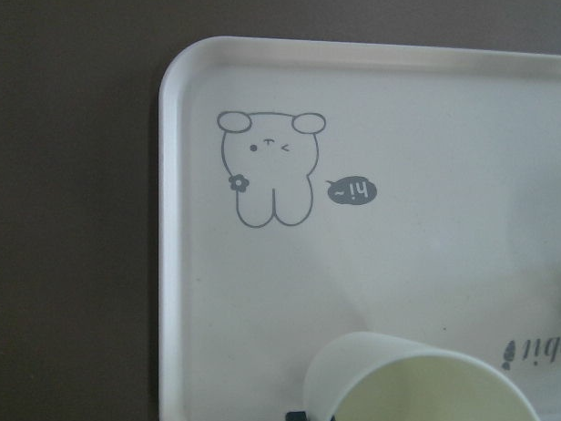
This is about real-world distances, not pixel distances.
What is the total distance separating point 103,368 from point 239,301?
0.074 m

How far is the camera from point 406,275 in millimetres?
237

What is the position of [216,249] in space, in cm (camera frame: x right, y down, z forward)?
(-3.4, 2.0, 22.1)

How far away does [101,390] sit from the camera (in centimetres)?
20.9

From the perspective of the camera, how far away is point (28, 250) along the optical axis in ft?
0.684

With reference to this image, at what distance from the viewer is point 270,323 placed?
0.223 metres

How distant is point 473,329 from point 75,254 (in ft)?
0.718

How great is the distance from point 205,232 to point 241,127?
6.0cm

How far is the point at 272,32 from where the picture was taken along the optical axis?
9.30 inches

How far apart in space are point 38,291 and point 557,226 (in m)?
0.291

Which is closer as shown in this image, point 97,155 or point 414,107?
point 97,155

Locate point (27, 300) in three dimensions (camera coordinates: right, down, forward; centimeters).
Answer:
(-12.4, 4.4, 20.7)

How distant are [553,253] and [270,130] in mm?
184

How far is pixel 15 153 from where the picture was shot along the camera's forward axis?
0.691 feet

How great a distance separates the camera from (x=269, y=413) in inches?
8.64

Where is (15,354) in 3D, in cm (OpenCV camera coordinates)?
(-12.8, 7.0, 20.4)

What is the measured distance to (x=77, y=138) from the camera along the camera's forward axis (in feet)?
0.708

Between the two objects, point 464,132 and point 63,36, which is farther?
point 464,132

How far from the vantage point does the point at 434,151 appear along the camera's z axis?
0.245m

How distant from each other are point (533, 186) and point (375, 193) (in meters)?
0.099
